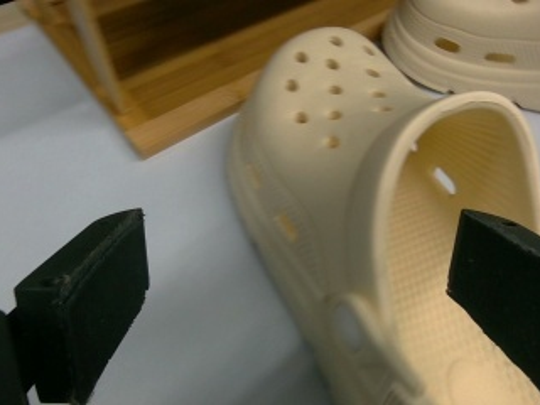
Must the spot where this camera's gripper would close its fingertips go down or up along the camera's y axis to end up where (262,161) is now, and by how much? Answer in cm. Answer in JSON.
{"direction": "up", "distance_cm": 2.6}

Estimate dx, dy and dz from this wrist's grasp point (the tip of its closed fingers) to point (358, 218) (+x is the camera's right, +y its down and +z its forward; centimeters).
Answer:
(2.2, -0.1, 1.5)

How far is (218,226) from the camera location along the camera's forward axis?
210 mm

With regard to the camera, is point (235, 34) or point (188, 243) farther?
point (235, 34)

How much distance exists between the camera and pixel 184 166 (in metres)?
0.23

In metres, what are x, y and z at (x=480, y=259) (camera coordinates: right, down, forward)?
(0.048, 0.013, 0.083)

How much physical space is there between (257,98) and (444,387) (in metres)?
0.16

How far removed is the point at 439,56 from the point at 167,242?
0.24 meters

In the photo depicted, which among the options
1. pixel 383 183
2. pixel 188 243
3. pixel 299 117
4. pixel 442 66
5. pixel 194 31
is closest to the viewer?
pixel 383 183

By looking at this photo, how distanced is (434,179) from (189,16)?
257mm

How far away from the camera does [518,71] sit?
0.862ft

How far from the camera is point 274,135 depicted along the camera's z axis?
16.8 centimetres

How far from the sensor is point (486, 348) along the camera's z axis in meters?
0.17

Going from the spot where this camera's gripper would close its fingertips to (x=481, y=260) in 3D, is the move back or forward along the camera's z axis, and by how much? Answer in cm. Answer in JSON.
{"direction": "back", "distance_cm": 3.0}

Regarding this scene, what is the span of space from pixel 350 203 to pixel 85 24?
0.559 feet

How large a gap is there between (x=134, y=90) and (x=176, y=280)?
0.15 metres

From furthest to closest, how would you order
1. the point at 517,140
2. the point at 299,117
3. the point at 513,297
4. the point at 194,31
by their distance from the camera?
the point at 194,31 → the point at 299,117 → the point at 517,140 → the point at 513,297

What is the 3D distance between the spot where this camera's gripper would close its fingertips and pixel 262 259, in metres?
0.09

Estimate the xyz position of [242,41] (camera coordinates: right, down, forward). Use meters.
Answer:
(-0.023, -0.135, 0.304)

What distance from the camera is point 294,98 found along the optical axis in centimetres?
17.3

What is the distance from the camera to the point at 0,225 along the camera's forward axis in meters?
0.20

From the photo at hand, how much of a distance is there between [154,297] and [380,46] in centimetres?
27.1

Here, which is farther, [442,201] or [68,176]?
[68,176]

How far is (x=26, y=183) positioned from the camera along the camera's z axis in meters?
0.22

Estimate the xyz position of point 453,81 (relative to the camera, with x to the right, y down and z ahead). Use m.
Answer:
(0.139, -0.092, 0.278)

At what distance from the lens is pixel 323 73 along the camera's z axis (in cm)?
17.9

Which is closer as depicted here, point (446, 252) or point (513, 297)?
point (513, 297)
